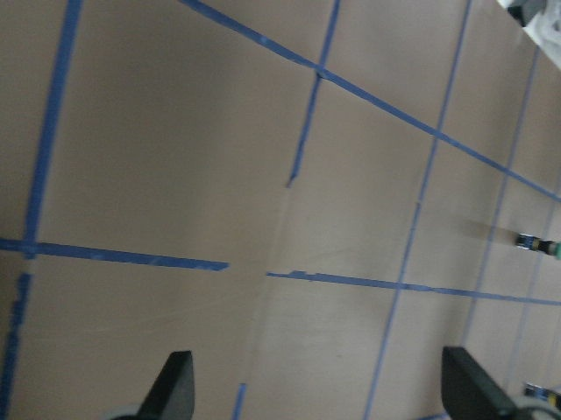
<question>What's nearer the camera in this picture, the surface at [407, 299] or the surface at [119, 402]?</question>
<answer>The surface at [119, 402].</answer>
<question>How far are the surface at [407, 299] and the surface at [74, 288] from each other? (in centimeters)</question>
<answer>Around 48.6 cm, point to point.</answer>
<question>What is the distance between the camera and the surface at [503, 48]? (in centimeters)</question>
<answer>Looks like 66.7 cm.</answer>
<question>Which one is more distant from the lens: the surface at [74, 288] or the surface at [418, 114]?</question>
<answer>The surface at [418, 114], it's more distant.</answer>
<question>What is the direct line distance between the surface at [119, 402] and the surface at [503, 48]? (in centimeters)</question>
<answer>Somewhere around 74.5 cm.</answer>
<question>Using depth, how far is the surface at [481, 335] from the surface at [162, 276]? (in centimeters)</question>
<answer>That's roughly 68.8 cm.</answer>
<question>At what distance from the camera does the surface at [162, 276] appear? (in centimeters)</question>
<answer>Its depth is about 39.9 cm.</answer>
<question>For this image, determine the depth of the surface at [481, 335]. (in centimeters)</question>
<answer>About 81.4 cm from the camera.</answer>
